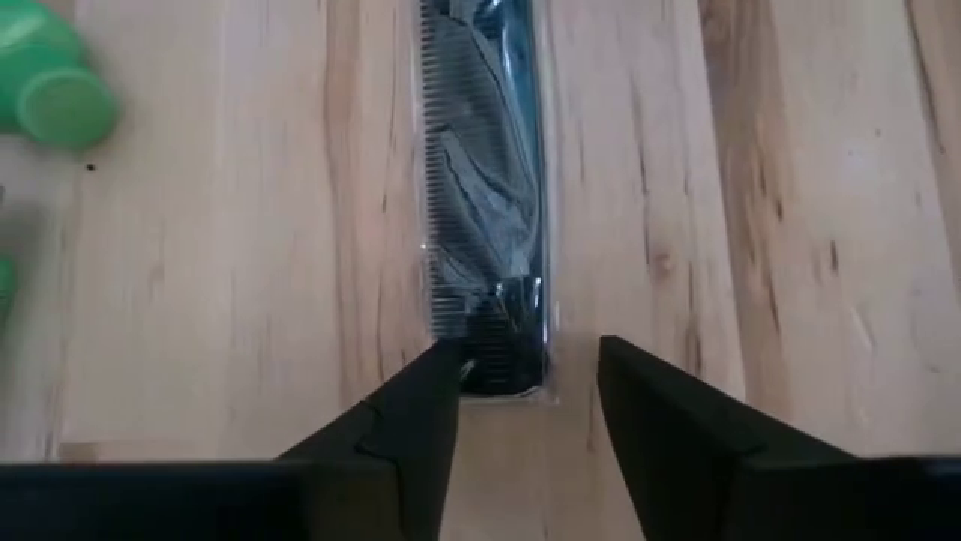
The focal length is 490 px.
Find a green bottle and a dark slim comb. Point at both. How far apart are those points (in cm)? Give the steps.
Green bottle: at (57, 104), depth ≈ 12.9 cm
Dark slim comb: at (478, 68), depth ≈ 11.0 cm
Gap across the image ≈ 11.2 cm
Depth gap = 12.9 - 11.0 = 1.9 cm
Distance = √(gap across the image² + depth gap²) = √(11.2² + 1.9²) = 11.4 cm
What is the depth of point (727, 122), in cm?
11.4
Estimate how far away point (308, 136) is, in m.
0.13
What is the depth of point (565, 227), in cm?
11.6
